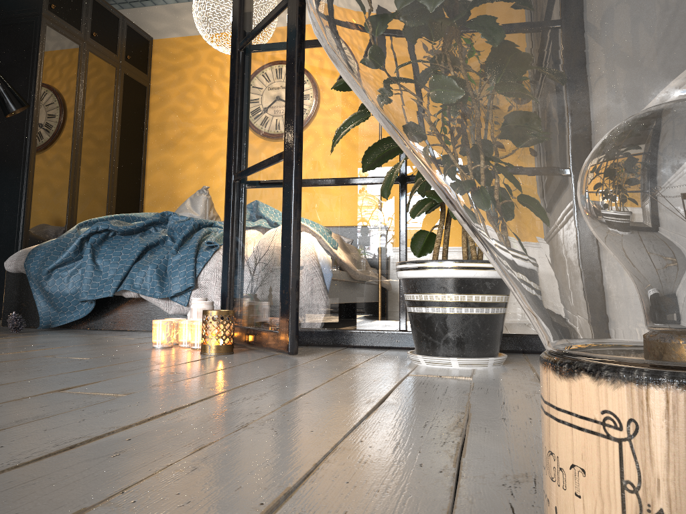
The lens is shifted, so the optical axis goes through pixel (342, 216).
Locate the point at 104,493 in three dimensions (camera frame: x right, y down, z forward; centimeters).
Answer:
(-23, 27, 57)

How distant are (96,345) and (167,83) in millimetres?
3956

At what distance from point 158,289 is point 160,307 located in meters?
0.10

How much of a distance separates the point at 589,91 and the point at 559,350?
145 millimetres

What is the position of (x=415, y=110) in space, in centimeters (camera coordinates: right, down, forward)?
(4, -5, 29)

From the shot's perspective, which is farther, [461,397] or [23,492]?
[461,397]

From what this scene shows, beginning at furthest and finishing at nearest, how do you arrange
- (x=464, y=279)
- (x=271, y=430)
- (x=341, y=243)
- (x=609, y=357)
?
(x=341, y=243), (x=464, y=279), (x=271, y=430), (x=609, y=357)

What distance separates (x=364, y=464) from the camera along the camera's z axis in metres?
0.68

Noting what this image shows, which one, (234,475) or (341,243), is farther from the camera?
(341,243)

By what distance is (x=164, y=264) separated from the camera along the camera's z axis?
293 centimetres

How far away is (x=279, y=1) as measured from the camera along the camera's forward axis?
214 centimetres

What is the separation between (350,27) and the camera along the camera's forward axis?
0.30m

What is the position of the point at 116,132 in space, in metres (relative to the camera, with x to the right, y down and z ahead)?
(-1.95, -0.73, 5.10)

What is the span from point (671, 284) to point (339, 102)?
219 centimetres

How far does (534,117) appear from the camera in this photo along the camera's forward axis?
237mm

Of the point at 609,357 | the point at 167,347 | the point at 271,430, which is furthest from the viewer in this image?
the point at 167,347

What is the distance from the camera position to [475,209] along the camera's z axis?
0.30 metres

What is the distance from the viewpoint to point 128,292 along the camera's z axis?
2.90 metres

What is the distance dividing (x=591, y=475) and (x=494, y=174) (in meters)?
0.15

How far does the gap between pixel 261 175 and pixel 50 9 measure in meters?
3.19

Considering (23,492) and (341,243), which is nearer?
(23,492)

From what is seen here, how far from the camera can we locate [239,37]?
246cm

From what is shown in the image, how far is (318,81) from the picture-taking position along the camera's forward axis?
2.40 m
